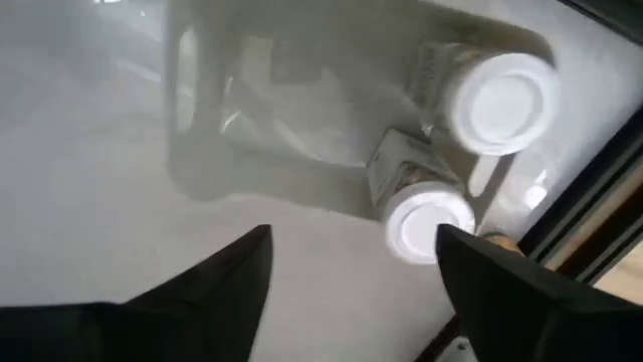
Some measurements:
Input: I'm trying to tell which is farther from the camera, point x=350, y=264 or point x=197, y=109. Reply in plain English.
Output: Point x=350, y=264 is further away.
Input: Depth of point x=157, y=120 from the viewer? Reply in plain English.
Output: 10.5 inches or so.
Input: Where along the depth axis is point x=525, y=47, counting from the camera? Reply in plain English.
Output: Roughly 9.1 inches from the viewpoint.
